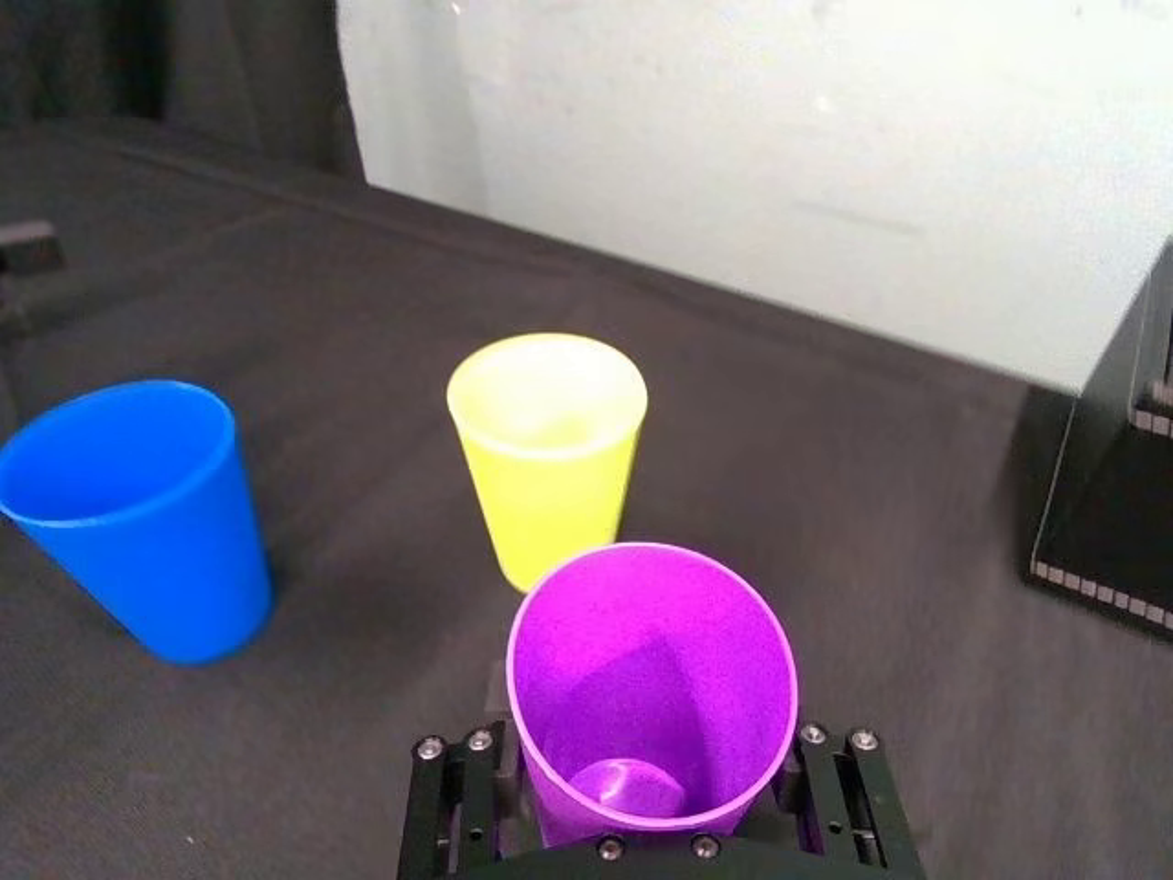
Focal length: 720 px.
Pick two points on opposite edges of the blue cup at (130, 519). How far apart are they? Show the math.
Physical span ~ 9.2 cm
Edges: (100, 390), (163, 658)
Apparent span = sqrt((163 - 100)**2 + (658 - 390)**2) = 275 px
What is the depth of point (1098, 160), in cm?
51.9
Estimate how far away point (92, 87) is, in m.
0.691
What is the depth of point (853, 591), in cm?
27.8
